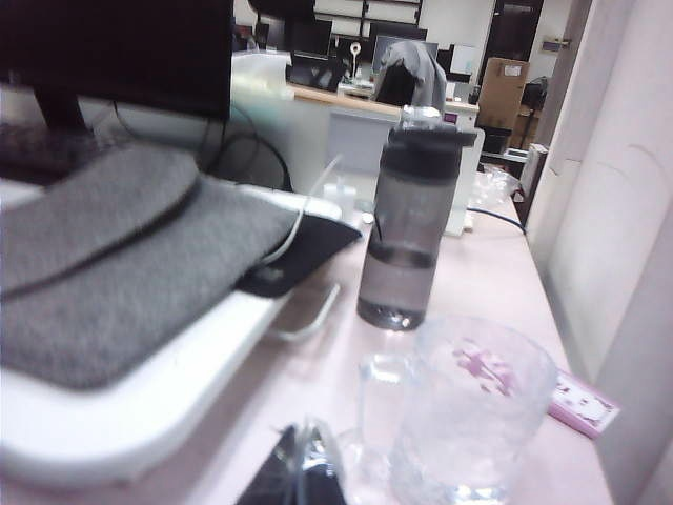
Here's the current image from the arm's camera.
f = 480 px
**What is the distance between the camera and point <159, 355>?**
28.5 cm

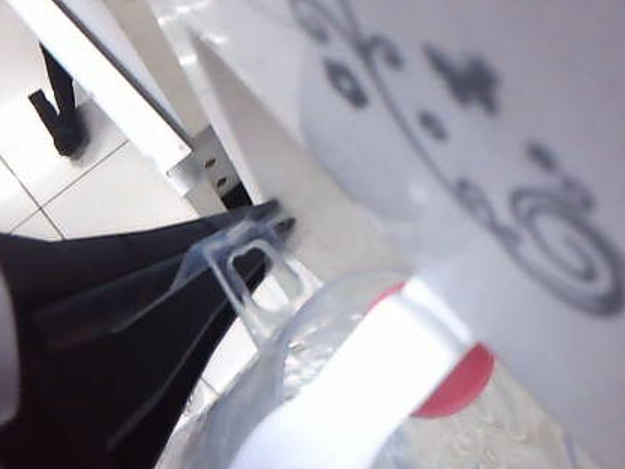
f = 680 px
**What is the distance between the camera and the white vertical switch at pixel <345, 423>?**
9.5 cm

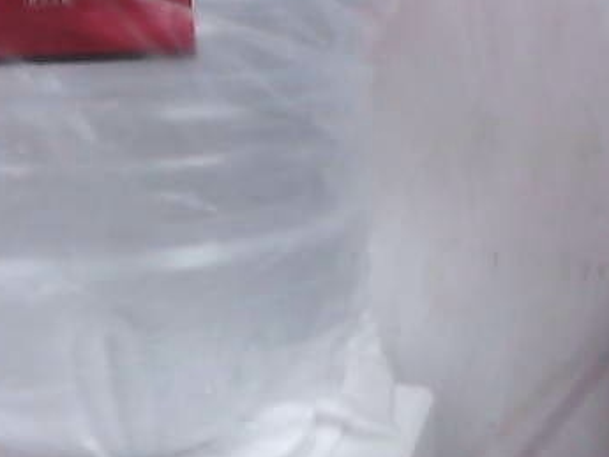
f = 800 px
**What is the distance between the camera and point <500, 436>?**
55.0 cm

